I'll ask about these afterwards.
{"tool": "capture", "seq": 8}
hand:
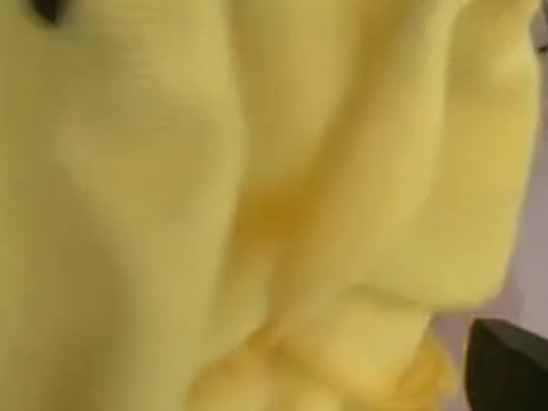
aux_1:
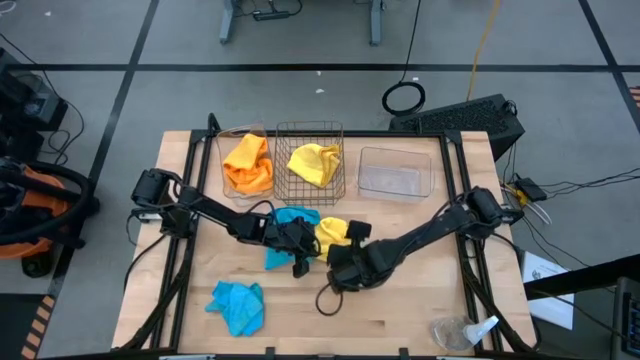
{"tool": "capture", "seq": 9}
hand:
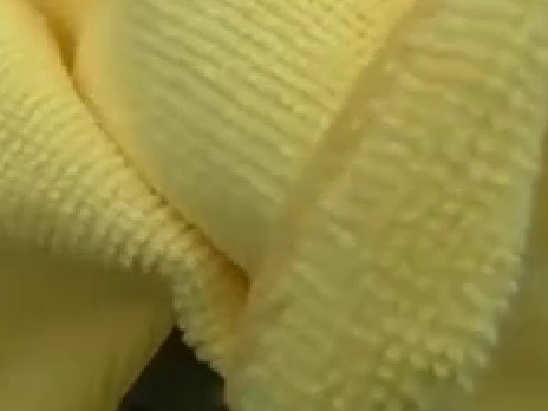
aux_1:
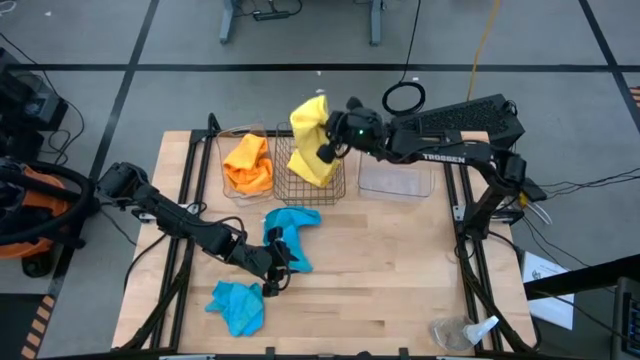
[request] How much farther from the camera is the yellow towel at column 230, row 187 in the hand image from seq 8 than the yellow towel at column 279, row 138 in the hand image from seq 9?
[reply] 0.047 meters
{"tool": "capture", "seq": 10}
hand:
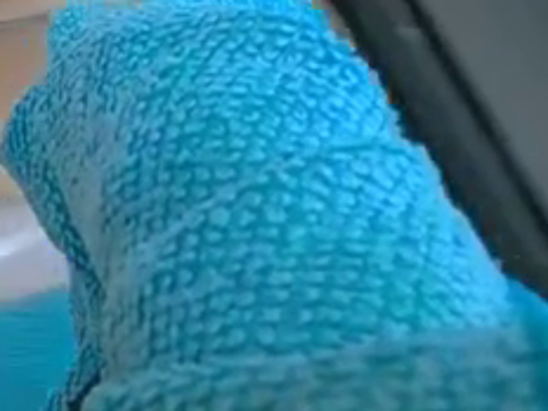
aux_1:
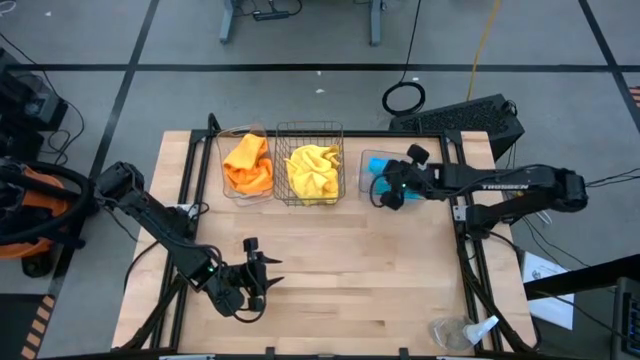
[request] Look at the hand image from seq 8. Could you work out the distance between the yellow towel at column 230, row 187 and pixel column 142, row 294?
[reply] 0.024 meters
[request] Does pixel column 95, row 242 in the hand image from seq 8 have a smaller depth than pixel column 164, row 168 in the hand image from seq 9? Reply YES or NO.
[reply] NO
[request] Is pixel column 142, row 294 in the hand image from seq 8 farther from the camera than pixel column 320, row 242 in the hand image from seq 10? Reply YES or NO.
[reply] YES
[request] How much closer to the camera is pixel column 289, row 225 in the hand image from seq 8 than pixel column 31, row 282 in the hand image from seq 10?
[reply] 0.093 meters
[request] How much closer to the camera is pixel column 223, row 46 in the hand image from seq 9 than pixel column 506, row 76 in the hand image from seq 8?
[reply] 0.075 meters
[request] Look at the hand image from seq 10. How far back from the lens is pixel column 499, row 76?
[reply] 1.778 meters
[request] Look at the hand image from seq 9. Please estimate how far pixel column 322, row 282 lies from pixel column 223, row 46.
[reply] 0.030 meters
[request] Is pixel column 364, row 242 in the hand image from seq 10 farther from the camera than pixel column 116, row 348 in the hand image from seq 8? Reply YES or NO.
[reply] NO
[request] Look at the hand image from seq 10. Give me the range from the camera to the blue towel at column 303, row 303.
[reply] 0.067 meters
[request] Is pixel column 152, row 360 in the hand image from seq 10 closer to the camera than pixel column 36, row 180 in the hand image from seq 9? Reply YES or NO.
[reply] YES
